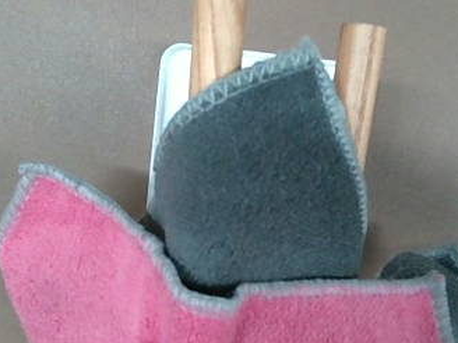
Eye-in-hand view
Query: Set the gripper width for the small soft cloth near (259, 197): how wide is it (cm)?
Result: 6.5 centimetres
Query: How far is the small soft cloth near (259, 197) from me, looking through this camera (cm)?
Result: 15.8 centimetres
